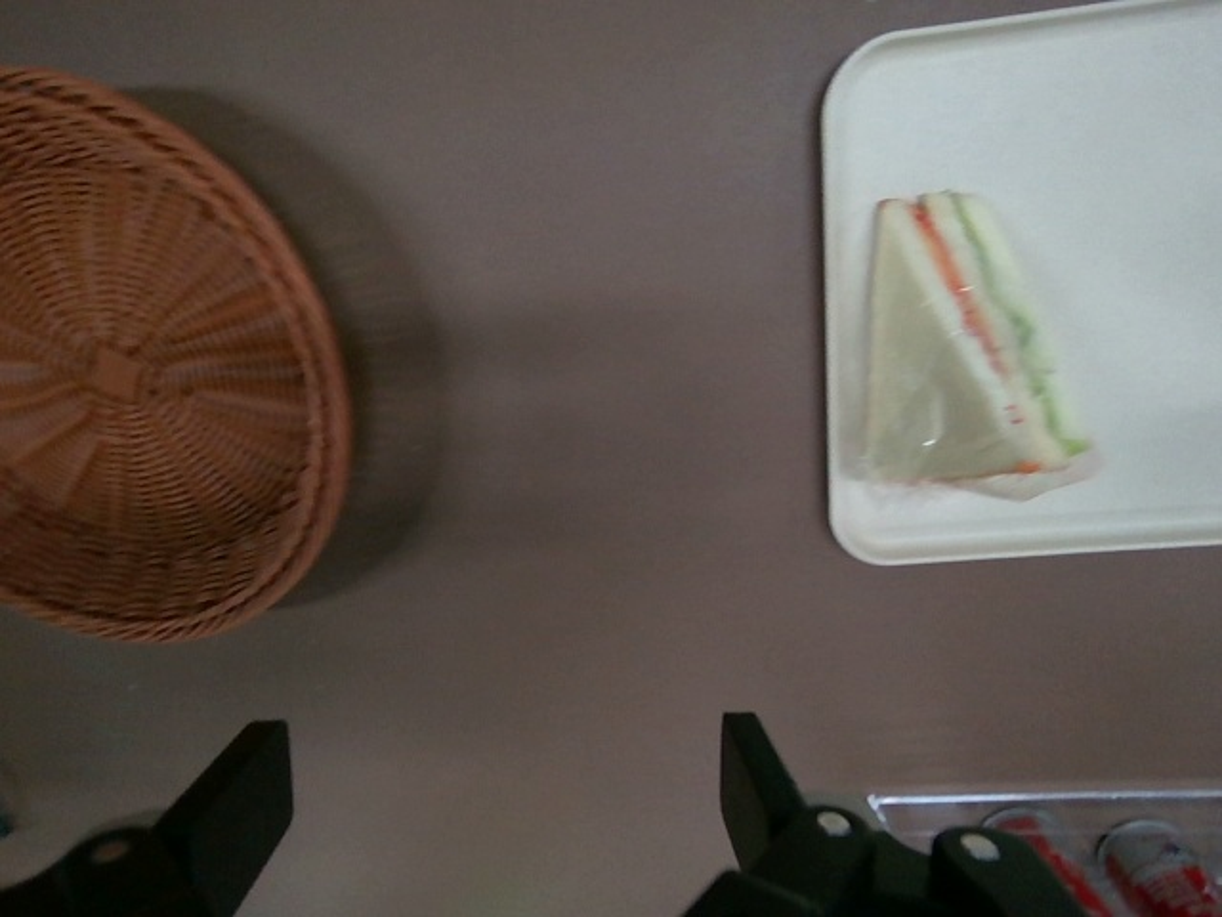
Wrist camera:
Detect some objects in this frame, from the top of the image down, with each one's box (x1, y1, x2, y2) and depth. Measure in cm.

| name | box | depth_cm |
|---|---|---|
| white tray | [823, 0, 1222, 564] | 34.8 |
| brown wicker basket | [0, 69, 351, 642] | 42.4 |
| wrapped sandwich | [867, 191, 1090, 499] | 38.5 |
| red silver can | [1098, 820, 1222, 917] | 45.0 |

